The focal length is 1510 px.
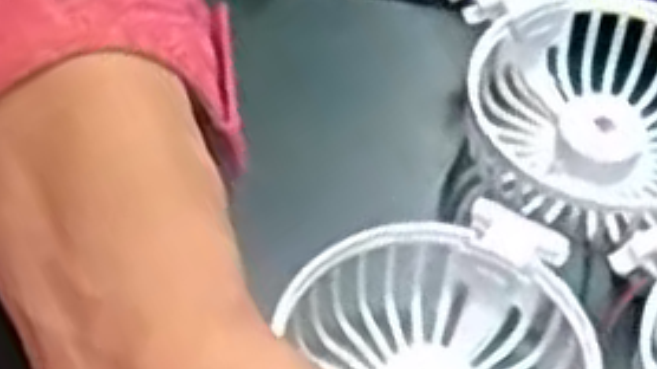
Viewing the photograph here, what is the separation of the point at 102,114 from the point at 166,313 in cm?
7.0

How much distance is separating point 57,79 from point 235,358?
0.108m

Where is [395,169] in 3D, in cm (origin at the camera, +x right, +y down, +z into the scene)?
(2.8, -0.6, 62.1)

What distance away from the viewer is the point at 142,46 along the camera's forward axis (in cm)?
38.8

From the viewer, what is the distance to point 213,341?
11.65 inches

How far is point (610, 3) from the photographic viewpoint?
1.626 ft

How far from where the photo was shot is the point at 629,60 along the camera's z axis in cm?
50.9

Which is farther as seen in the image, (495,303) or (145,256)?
(495,303)

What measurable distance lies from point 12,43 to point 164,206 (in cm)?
7.6

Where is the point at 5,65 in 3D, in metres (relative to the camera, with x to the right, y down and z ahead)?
(-0.082, -0.030, 0.381)

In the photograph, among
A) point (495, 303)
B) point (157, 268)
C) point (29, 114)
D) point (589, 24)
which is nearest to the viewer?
point (157, 268)

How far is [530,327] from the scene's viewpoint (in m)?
0.442

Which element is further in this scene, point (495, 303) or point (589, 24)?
point (589, 24)

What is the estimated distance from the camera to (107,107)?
36.1 centimetres

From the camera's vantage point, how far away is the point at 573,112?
1.609 ft

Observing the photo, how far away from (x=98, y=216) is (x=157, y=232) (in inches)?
0.72

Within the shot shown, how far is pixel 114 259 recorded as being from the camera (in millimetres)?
329

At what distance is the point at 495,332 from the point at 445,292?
19 millimetres

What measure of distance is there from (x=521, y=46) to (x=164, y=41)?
150 mm

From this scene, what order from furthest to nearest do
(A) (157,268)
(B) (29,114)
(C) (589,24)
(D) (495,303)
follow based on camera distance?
(C) (589,24)
(D) (495,303)
(B) (29,114)
(A) (157,268)

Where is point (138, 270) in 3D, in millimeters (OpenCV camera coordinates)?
(-41, 18, 322)

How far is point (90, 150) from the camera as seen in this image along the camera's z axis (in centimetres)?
35.1

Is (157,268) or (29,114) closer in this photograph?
(157,268)
